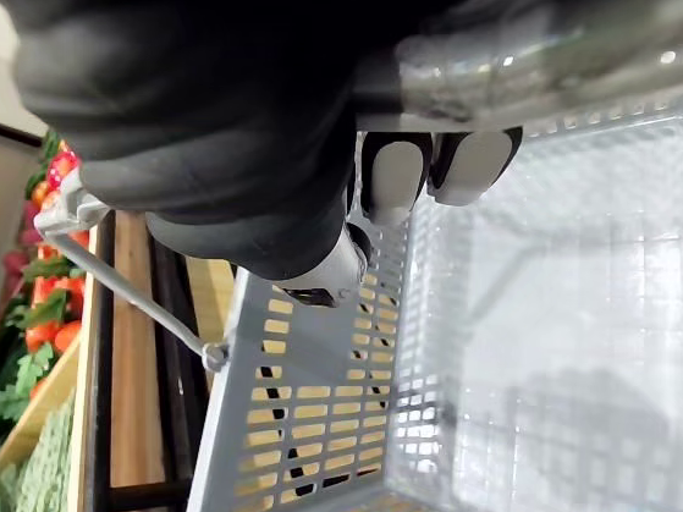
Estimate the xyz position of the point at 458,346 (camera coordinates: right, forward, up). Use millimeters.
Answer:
(98, 313, -76)

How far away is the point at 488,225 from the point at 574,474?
0.189 m

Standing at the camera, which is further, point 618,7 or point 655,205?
point 655,205

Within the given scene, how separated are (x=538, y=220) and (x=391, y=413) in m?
0.200

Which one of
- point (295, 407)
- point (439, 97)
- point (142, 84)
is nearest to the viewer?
point (142, 84)

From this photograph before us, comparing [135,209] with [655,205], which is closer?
[135,209]

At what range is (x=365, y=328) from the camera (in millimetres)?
303

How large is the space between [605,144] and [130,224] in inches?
30.57

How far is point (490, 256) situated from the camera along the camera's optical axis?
1.040 ft

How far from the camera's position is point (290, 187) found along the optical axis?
0.065m

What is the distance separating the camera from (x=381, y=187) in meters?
0.095

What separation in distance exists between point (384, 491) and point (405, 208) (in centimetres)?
28.0

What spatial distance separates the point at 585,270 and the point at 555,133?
0.113 metres

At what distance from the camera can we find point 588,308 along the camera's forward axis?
0.879 ft

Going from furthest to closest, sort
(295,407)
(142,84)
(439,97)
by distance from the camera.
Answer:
(295,407) → (439,97) → (142,84)

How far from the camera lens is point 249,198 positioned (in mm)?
63

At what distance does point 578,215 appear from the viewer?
286 mm

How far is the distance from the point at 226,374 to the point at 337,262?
143 mm

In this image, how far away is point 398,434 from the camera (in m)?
0.314

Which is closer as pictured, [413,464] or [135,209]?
[135,209]

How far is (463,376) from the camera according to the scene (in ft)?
0.996

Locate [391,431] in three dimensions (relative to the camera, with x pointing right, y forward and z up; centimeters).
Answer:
(4.3, 31.7, -15.1)

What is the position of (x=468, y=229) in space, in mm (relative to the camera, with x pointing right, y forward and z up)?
(112, 334, 24)
